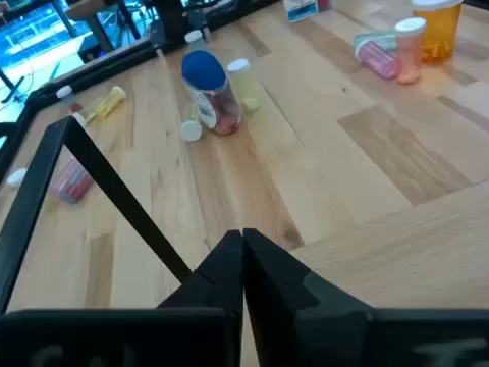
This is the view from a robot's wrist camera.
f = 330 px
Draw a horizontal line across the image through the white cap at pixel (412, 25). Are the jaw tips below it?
yes
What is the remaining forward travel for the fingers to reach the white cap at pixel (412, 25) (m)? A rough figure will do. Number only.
0.26
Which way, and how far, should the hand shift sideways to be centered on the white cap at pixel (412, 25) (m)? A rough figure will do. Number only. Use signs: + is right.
0.19
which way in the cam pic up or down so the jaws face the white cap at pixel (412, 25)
up
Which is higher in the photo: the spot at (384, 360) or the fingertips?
the fingertips
